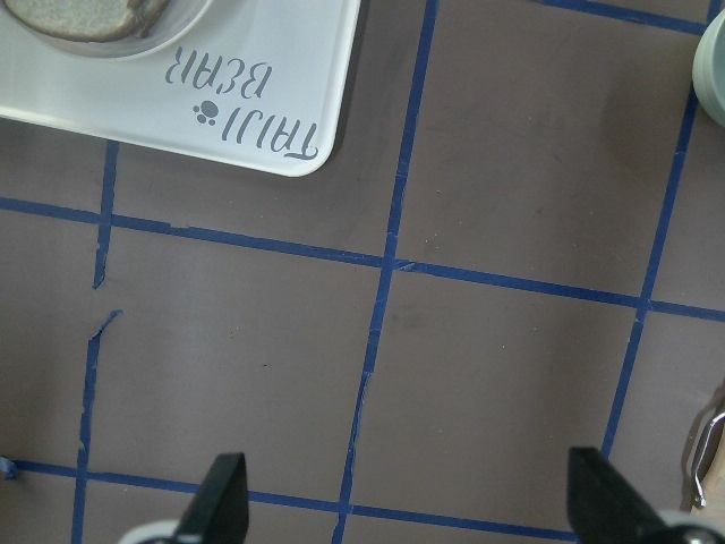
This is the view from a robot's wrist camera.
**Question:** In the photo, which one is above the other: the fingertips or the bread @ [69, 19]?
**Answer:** the bread @ [69, 19]

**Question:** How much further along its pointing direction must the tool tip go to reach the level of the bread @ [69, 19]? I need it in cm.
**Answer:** approx. 27.7 cm

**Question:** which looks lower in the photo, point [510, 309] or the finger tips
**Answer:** the finger tips

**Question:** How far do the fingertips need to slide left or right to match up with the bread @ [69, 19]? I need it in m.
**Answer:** 0.248 m to the left

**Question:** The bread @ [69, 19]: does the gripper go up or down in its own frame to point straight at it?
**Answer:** up

